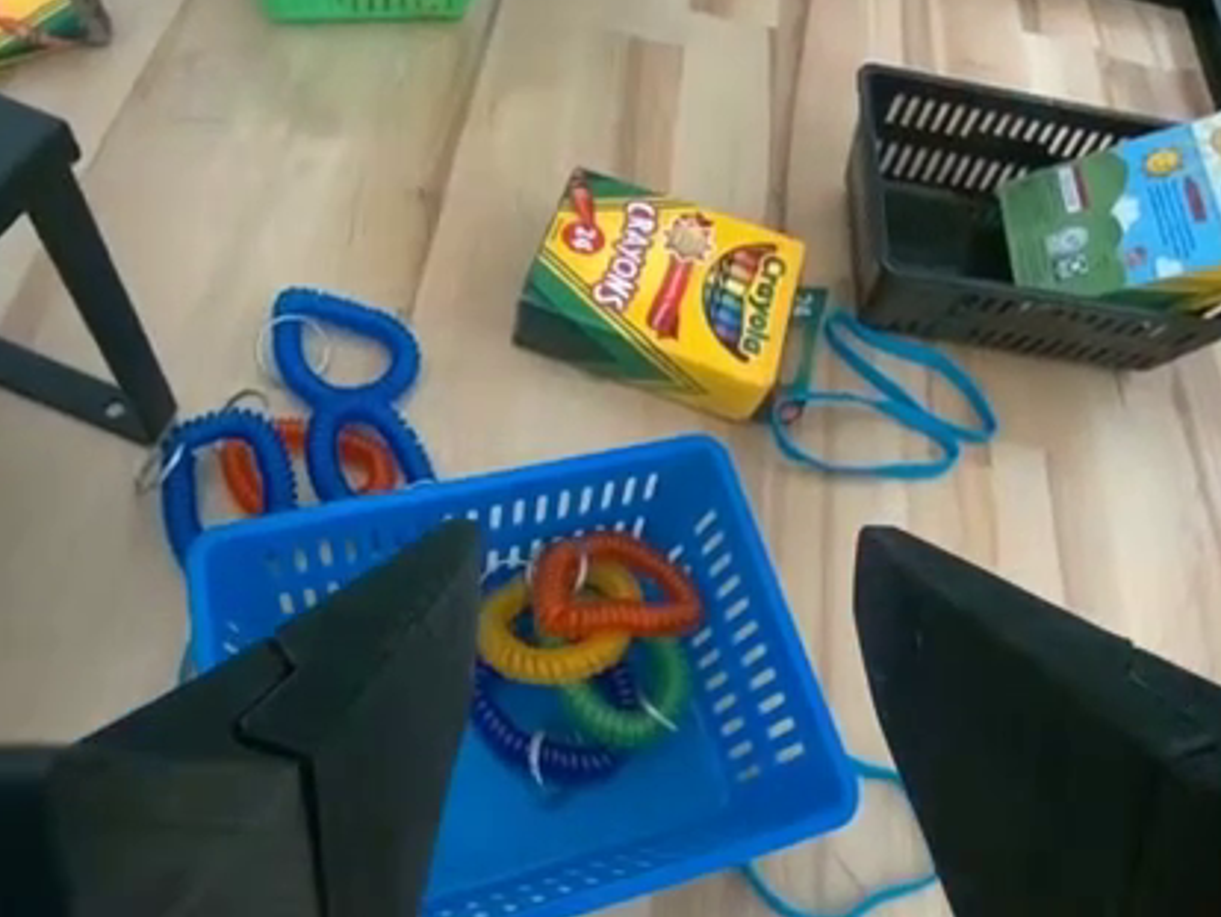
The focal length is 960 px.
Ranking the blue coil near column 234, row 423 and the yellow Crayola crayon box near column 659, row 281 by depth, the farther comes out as the yellow Crayola crayon box.
